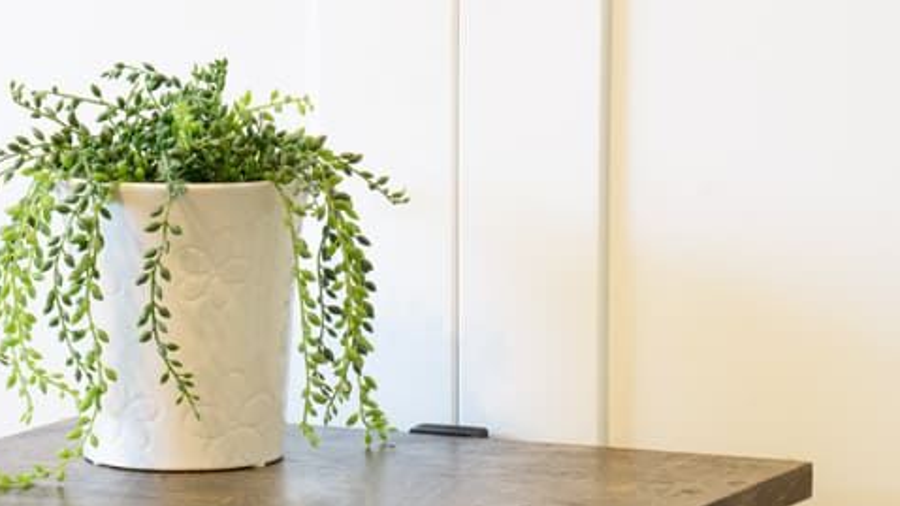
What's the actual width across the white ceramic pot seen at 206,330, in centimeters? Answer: roughly 10.3 cm
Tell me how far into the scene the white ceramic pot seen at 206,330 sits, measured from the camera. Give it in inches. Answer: Somewhere near 67.2 in.
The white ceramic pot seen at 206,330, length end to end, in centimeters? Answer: around 15.3 cm
